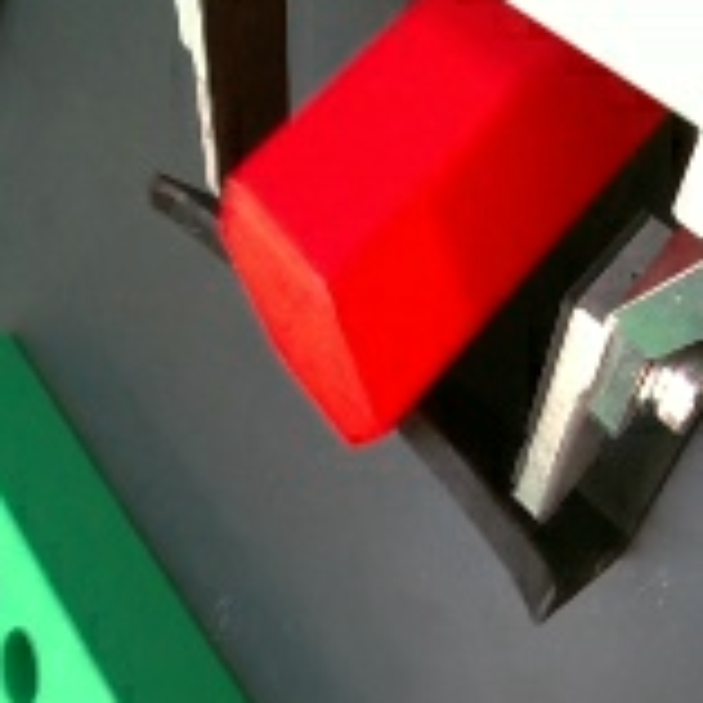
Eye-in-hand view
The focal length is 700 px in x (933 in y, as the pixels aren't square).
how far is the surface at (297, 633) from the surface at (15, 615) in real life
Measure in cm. 9.9 cm
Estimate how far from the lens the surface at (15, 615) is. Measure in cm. 23.7 cm
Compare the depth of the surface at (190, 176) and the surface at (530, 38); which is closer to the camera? the surface at (530, 38)
